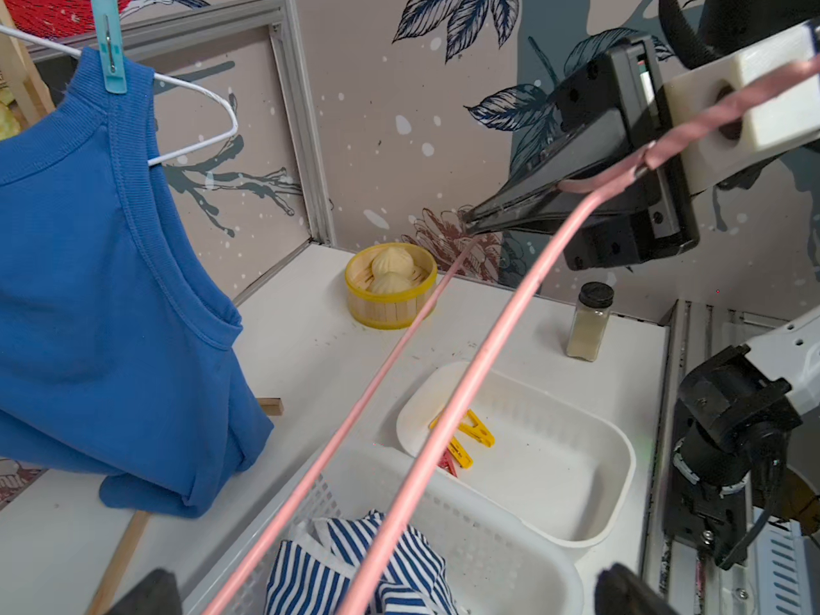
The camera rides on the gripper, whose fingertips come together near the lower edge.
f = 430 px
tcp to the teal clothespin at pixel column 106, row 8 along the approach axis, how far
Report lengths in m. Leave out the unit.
0.267
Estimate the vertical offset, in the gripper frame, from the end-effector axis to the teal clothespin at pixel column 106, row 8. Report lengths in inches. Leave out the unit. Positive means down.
-5.6
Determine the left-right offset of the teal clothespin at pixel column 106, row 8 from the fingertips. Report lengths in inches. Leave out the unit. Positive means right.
-6.7
